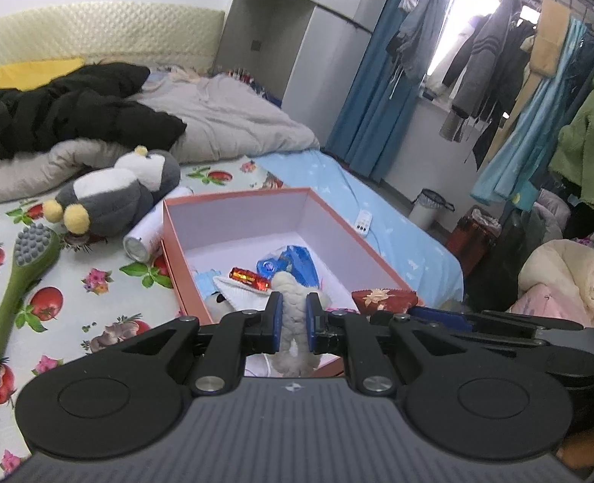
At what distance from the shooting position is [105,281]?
0.402m

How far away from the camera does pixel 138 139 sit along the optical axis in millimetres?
571

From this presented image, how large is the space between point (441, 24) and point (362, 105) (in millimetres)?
1233

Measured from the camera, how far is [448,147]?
2004mm

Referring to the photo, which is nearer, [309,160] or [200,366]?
[200,366]

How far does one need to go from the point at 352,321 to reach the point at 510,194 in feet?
4.592

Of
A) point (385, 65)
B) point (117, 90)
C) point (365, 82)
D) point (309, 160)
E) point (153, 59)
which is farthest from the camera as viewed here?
point (365, 82)

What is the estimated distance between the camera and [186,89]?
3.252 ft

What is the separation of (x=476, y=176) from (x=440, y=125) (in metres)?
0.507

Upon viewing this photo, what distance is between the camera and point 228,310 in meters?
0.366

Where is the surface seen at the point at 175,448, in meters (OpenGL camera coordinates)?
(-0.022, -0.038, -0.038)

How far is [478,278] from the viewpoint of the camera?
1.496 metres

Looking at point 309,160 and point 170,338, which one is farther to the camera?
point 309,160

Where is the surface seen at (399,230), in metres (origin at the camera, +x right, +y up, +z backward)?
(0.315, 0.033, -0.831)

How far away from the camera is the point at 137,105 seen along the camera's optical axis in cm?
56.9

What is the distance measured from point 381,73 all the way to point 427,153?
811mm

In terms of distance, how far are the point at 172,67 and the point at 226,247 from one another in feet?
3.743

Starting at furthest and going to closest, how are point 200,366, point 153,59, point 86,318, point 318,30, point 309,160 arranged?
1. point 318,30
2. point 153,59
3. point 309,160
4. point 86,318
5. point 200,366

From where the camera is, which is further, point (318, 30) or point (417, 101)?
point (417, 101)

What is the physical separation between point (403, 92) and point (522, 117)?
1.296m

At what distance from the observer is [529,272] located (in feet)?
3.471

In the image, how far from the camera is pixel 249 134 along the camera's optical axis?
2.969 ft

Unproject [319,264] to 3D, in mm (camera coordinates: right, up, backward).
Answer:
(46, -49, -592)
